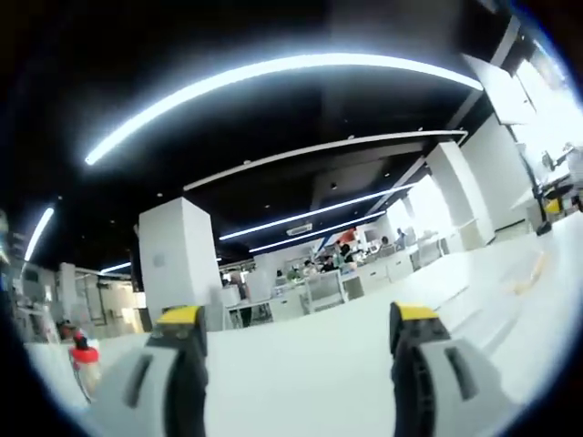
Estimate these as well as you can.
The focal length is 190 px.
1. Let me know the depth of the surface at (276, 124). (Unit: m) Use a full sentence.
The camera is separated from the surface at (276, 124) by 2.42 m.
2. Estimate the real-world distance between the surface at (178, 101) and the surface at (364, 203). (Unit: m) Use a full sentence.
A straight line from the surface at (178, 101) to the surface at (364, 203) would be 5.04 m long.
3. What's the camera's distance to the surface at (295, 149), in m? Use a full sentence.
Along the camera's viewing axis, the surface at (295, 149) is 2.90 m out.
